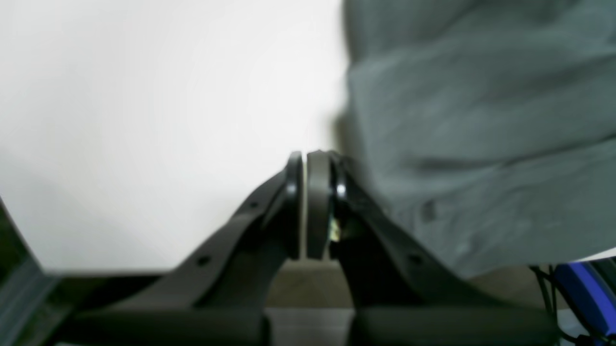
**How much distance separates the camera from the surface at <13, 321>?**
About 16.2 inches.

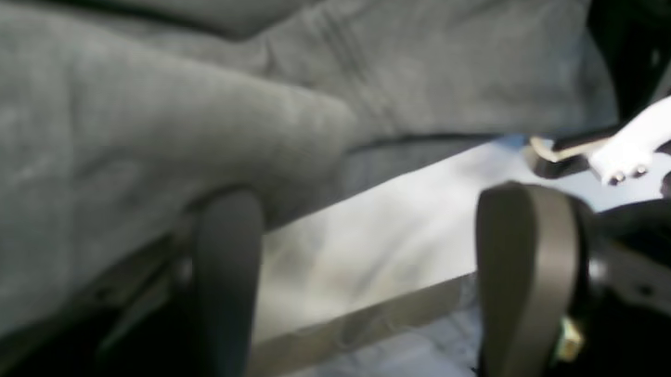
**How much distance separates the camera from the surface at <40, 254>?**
About 5.1 inches.

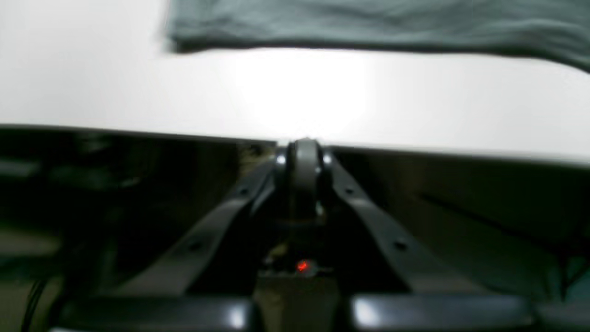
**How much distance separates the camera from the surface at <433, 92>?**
About 6.9 inches.

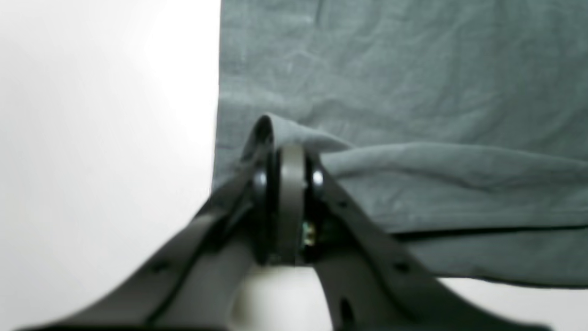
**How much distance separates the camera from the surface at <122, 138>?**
About 7.0 inches.

